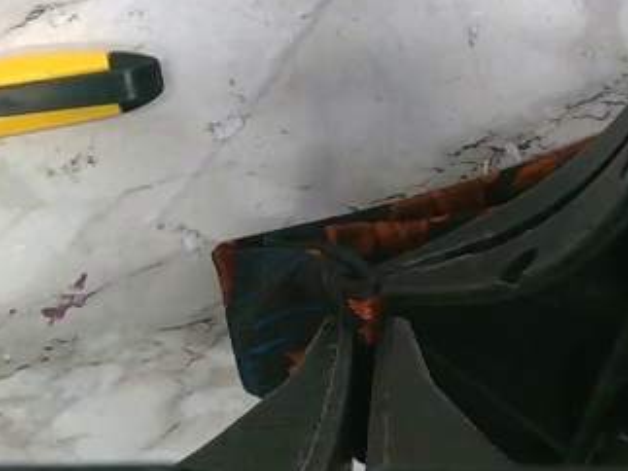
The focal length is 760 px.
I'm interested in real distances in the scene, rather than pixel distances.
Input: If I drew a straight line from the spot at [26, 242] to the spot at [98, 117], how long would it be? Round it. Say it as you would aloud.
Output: four centimetres
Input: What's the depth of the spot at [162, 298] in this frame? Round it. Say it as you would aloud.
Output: twenty centimetres
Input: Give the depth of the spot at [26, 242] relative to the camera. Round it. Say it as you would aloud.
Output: nineteen centimetres
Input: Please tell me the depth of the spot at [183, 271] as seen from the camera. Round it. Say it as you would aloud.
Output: twenty centimetres
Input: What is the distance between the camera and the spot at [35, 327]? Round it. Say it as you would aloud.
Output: twenty centimetres
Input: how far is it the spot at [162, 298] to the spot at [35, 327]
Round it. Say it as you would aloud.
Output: three centimetres
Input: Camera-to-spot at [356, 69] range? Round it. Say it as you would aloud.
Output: twenty centimetres
